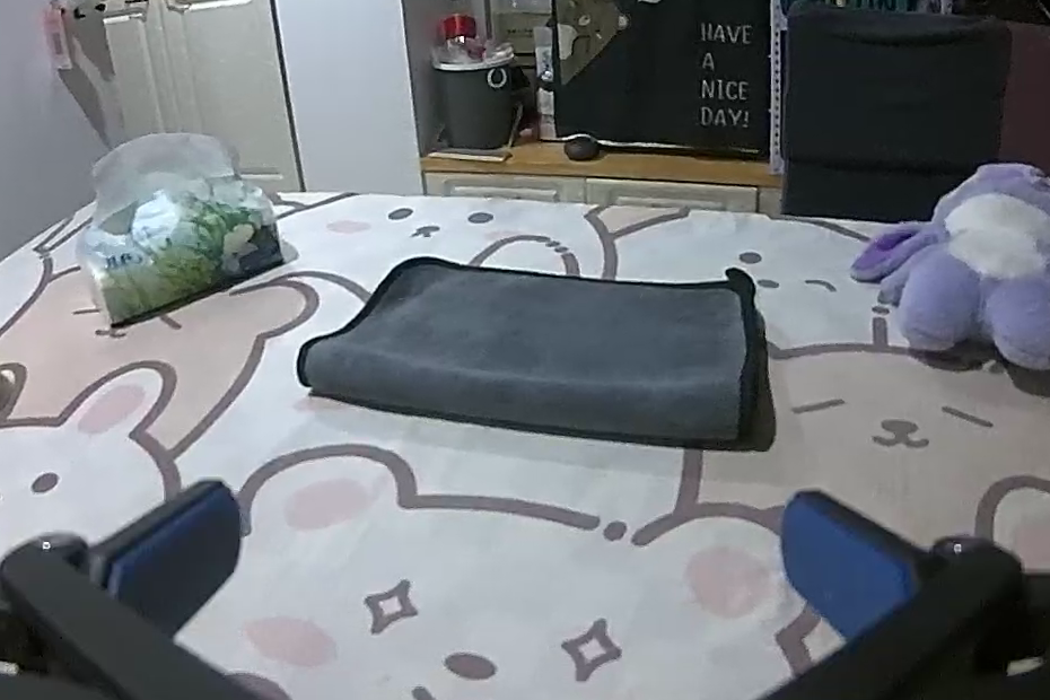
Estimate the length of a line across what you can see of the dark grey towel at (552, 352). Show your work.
True span ~ 30.6 cm
Edge pixels: (309, 342), (764, 361)
Apparent span = sqrt((764 - 309)**2 + (361 - 342)**2) = 455 px
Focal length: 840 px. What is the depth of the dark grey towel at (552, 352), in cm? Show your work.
Distance = focal length * true span / apparent span = 840 * 30.6 / 455 = 56.5 cm
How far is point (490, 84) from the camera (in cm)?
240.2
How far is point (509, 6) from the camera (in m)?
2.658
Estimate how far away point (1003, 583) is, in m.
0.076
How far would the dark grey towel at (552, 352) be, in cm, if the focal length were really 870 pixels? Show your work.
Distance = focal length * true span / apparent span = 870 * 30.6 / 455 = 58.5 cm
